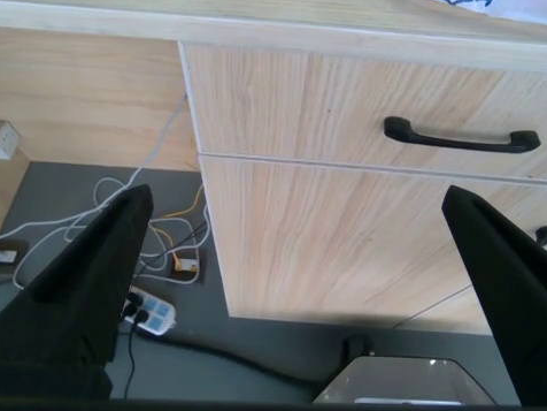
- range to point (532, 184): 35.3cm.
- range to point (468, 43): 22.7cm.
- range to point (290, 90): 26.8cm.
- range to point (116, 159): 104.1cm.
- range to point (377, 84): 26.0cm.
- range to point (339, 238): 48.2cm.
